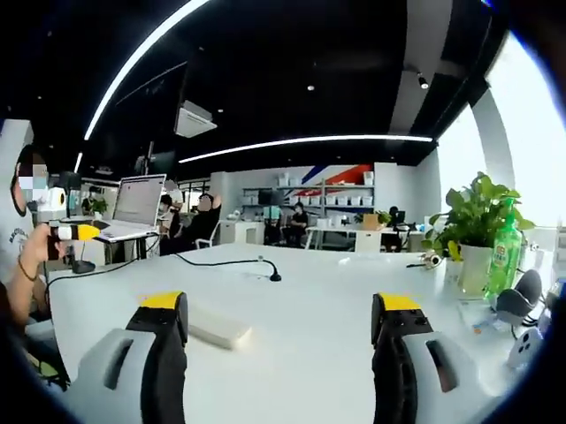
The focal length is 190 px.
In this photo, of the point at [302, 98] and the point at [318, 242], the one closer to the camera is the point at [302, 98].
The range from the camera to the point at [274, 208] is 13.5 ft.
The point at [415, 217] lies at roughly 13.0 ft from the camera.
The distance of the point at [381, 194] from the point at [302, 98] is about 10.7 ft.
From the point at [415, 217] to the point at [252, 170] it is 16.5 ft.
